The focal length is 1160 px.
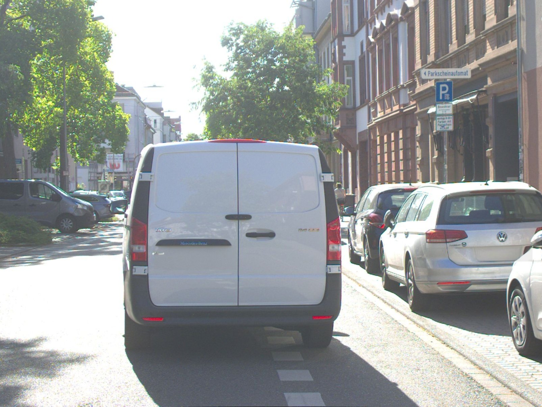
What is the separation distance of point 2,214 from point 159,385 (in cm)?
2702

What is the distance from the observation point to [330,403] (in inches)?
318

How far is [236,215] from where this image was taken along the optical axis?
9.50m

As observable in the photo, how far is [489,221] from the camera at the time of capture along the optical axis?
1267 centimetres

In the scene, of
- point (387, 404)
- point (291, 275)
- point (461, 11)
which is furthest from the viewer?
point (461, 11)

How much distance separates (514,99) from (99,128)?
35804 mm

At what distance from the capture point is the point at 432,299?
525 inches

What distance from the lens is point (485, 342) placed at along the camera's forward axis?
11.1 meters

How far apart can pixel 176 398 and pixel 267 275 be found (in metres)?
1.62

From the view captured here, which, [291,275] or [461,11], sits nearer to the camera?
[291,275]

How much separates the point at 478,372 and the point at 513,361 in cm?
53

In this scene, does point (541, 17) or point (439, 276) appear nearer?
point (439, 276)

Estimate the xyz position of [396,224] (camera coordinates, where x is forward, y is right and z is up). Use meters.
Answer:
(15.57, 1.68, -0.27)

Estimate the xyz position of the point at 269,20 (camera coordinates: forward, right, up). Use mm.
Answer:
(45775, -77, 7152)

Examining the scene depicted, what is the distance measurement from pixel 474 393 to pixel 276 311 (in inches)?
71.1

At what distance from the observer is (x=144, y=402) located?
321 inches

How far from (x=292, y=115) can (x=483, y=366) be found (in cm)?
3408

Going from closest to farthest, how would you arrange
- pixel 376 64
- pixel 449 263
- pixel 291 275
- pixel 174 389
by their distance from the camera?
pixel 174 389
pixel 291 275
pixel 449 263
pixel 376 64

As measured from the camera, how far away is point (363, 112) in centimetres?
5635

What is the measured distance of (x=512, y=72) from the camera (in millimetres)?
27364

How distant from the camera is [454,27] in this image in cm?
3492

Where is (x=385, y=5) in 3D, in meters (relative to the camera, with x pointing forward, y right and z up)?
(49.99, 4.93, 8.44)

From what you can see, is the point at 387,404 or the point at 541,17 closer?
the point at 387,404
